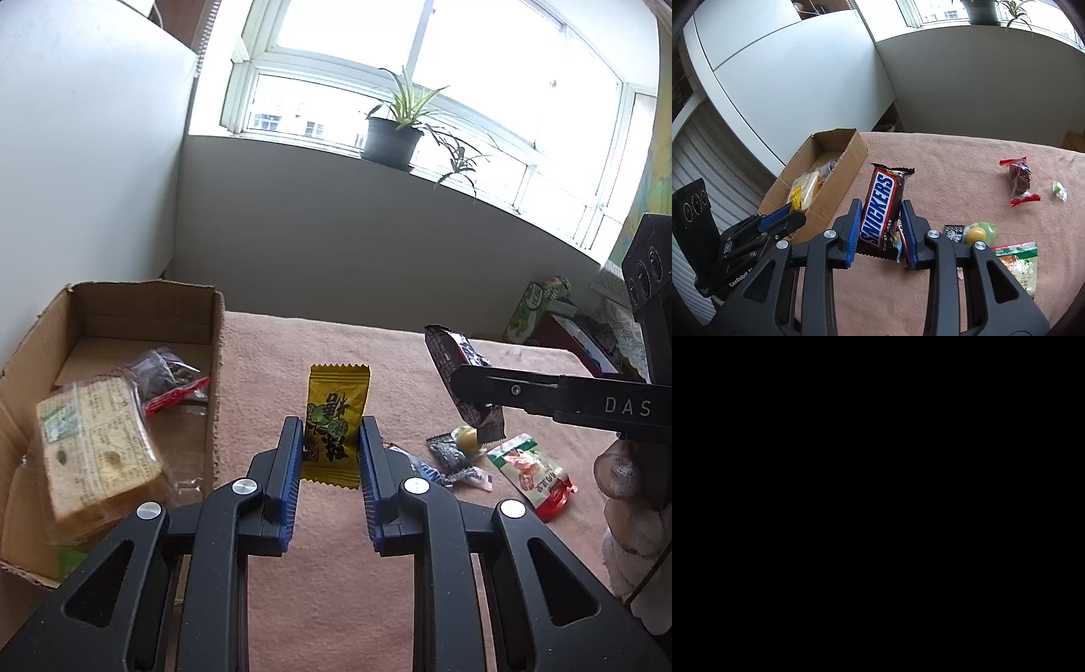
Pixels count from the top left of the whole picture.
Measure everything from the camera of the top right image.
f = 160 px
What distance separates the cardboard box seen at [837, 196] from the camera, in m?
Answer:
I'd say 0.275 m.
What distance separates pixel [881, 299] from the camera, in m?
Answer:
I'd say 0.147 m.
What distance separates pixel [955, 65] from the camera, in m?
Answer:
I'd say 0.508 m.
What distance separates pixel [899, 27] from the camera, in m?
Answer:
I'd say 0.597 m.
